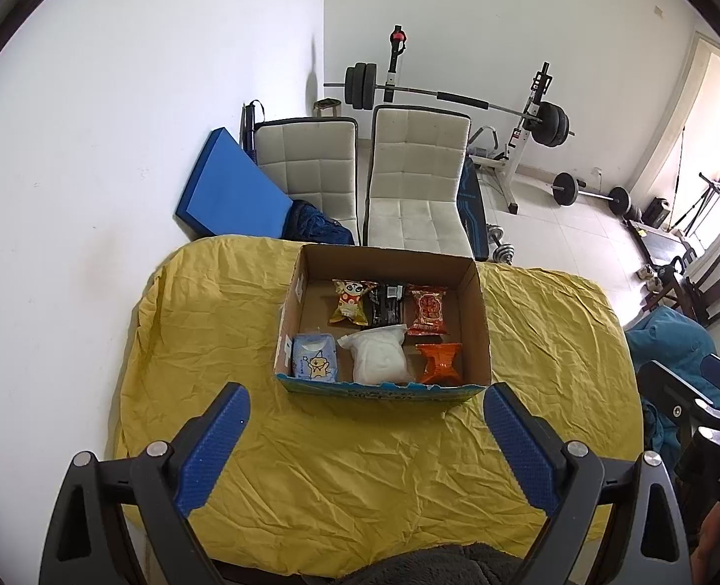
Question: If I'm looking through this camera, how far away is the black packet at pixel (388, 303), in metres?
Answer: around 0.582 meters

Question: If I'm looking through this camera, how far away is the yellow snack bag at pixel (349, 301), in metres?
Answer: around 0.561 meters

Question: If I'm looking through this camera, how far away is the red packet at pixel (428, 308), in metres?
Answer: around 0.568 meters

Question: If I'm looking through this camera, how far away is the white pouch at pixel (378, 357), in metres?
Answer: around 0.491 meters

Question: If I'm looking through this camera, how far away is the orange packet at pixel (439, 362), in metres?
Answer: around 0.494 meters

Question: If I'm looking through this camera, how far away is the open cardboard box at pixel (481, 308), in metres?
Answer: around 0.501 meters

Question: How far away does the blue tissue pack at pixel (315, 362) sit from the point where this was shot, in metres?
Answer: around 0.513 meters

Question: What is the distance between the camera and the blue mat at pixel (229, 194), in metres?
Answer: around 0.764 meters

